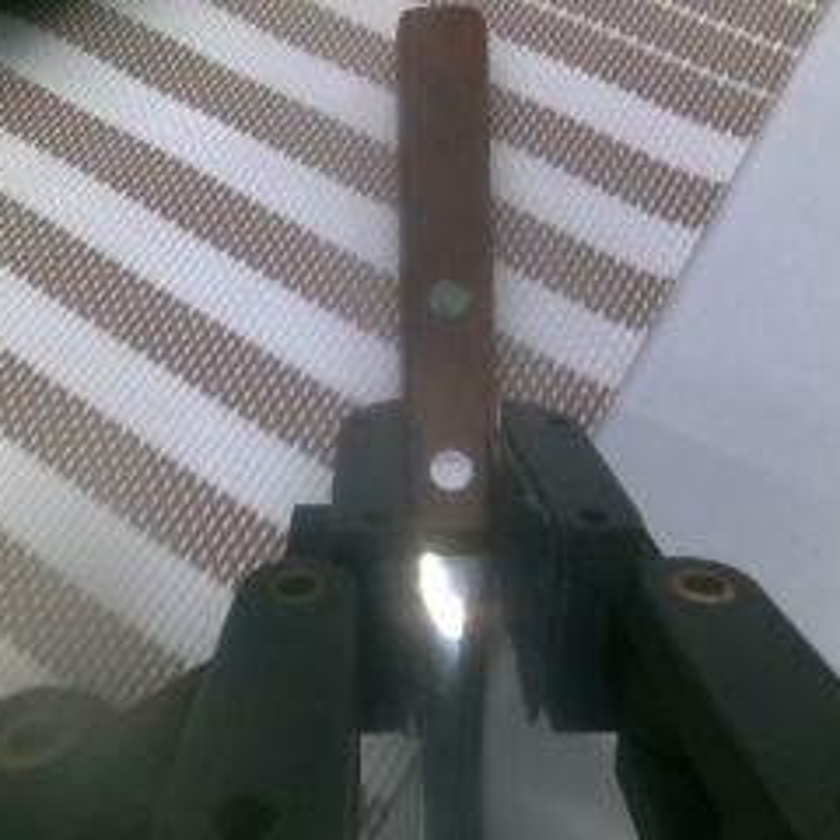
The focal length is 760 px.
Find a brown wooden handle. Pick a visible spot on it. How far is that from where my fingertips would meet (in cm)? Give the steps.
Where the fingertips would meet: at (444, 463), depth ≈ 11.2 cm
Brown wooden handle: at (449, 456), depth ≈ 9.1 cm
Forward = object depth - fingertip depth = 9.1 - 11.2 = -2.1 cm
Right of the fingertips ≈ -0.1 cm
Down from the fingertips ≈ -0.2 cm
Distance = √(forward² + right² + down²) = √((-2.1)² + (-0.1)² + (-0.2)²) = 2.1 cm
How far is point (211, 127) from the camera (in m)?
0.138
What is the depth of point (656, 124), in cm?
13.6
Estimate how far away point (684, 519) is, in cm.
11.0
